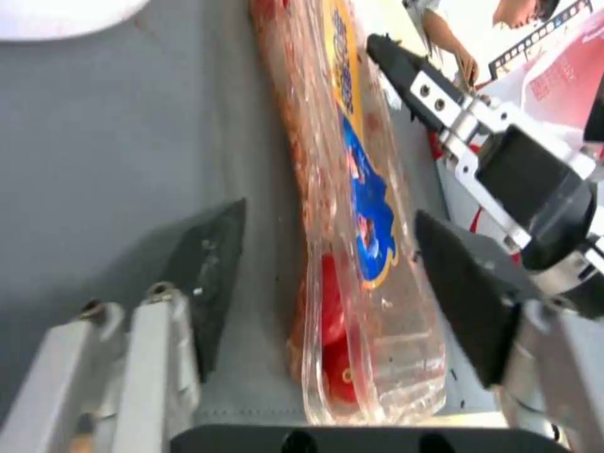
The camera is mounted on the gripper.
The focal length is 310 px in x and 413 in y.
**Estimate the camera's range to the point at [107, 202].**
9.2 centimetres

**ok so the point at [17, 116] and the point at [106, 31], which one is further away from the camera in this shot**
The point at [106, 31]

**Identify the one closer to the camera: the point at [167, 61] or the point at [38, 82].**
The point at [38, 82]

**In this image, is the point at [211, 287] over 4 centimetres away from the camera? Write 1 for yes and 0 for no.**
1

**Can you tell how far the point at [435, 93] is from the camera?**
17.1 centimetres

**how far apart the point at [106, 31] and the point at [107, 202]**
4.8 centimetres

